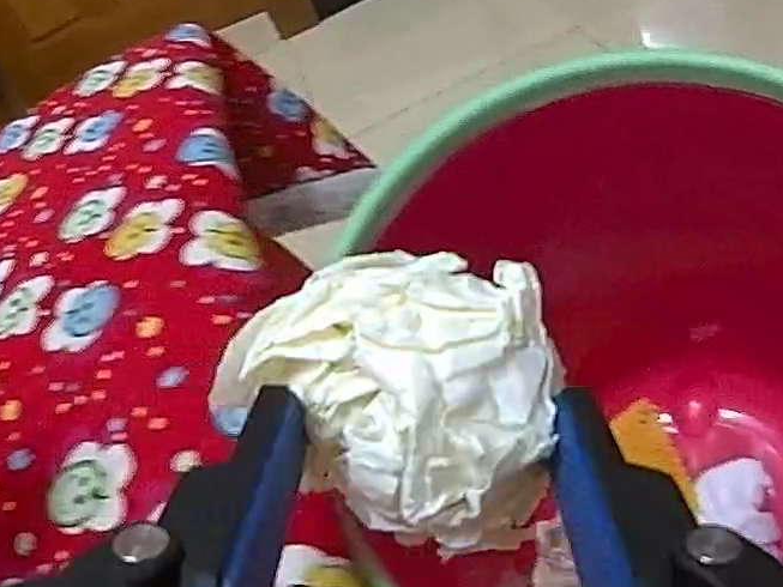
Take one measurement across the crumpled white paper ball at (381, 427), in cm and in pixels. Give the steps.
Real span ≈ 4.7 cm
Edges: (367, 525), (407, 253)
Apparent span = sqrt((407 - 367)^2 + (525 - 253)^2) = 275 px
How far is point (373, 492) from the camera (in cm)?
10.8
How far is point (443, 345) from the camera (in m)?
0.11
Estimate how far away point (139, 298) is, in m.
0.28
